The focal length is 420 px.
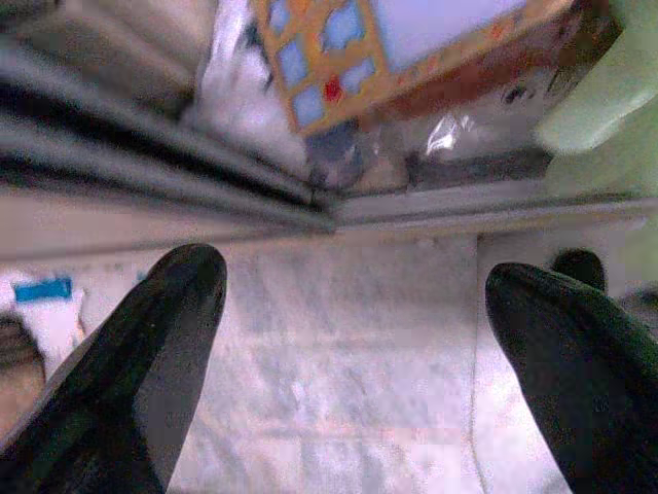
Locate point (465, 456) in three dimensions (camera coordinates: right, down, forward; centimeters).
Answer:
(22.1, 34.1, 68.4)

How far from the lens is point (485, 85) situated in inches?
11.90

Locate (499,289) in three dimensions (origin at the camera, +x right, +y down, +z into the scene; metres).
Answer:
(0.040, 0.010, 0.099)

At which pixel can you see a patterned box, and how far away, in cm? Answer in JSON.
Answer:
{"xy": [412, 47], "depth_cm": 25.4}

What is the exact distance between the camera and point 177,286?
7.6 centimetres

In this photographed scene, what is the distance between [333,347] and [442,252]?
0.268 meters

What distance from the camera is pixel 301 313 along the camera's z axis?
2.564 ft

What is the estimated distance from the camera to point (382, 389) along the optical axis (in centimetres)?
73.9

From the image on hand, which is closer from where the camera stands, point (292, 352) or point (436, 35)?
point (436, 35)

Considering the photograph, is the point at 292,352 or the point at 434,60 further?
the point at 292,352

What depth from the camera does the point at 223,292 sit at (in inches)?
4.00

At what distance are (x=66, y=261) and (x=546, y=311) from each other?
0.947 m

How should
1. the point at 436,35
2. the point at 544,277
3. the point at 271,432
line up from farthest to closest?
the point at 271,432, the point at 436,35, the point at 544,277

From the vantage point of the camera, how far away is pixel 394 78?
269 mm

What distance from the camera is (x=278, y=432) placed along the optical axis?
817 millimetres

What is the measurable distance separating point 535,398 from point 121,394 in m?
0.076

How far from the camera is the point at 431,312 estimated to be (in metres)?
0.688
